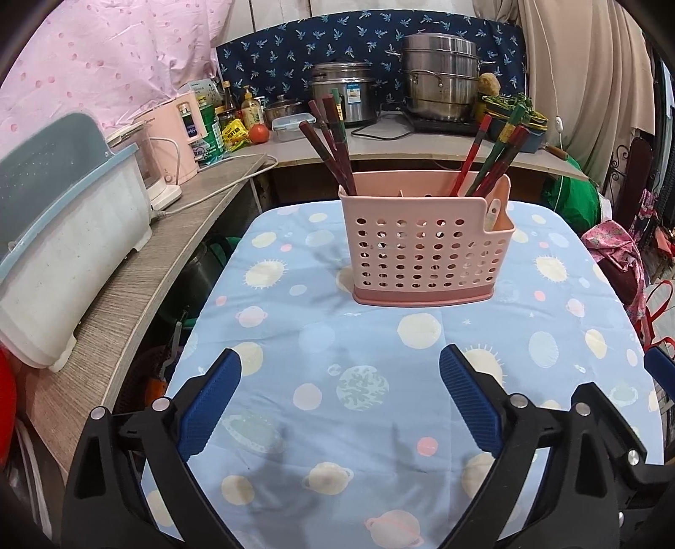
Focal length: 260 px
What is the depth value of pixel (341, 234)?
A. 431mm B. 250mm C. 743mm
A

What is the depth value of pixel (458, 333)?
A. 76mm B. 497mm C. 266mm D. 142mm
C

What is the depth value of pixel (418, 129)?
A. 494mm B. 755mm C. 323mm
B

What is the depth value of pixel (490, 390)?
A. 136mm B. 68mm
B

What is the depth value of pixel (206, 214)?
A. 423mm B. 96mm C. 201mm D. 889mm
A

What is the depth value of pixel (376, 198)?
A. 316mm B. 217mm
B

